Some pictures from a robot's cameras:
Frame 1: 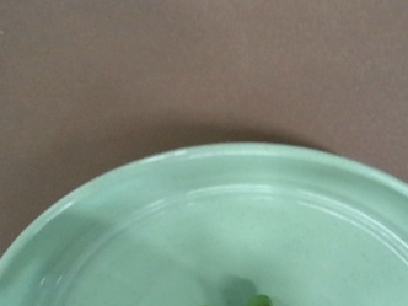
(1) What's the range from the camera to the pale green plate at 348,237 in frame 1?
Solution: 15.9 cm.
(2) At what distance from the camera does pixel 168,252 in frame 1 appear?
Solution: I'd estimate 16.9 cm.
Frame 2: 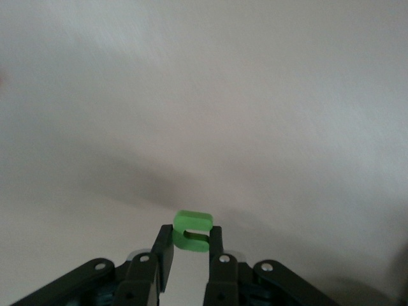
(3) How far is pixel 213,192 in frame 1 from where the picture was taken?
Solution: That's 16.2 cm.
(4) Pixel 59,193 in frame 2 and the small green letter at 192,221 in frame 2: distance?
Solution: Close to 14.4 cm.
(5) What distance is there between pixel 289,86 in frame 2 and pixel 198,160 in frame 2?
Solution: It comes to 9.4 cm.
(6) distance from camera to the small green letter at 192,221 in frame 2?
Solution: Approximately 14.2 cm.
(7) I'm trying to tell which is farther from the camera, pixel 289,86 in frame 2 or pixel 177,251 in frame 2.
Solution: Pixel 177,251 in frame 2 is deeper.
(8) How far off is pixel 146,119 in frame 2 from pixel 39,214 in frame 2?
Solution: I get 13.4 cm.
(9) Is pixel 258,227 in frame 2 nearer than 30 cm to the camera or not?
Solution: Yes
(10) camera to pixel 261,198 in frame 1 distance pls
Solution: I'd say 16.1 cm.
